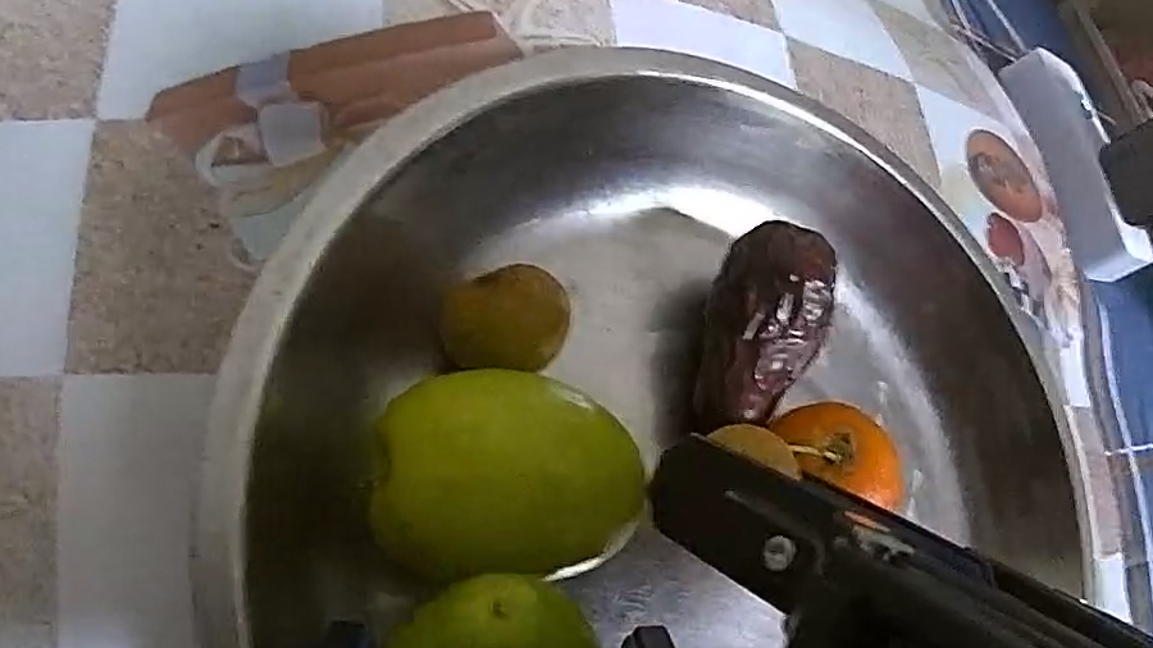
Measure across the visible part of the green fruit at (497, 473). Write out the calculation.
Actual span ≈ 4.8 cm
Edge pixels: (374, 481), (642, 464)
Span in the image = √((642 − 374)² + (481 − 464)²) = 269 px
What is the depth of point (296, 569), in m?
0.131
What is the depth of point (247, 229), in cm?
16.1
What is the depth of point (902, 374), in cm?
21.3
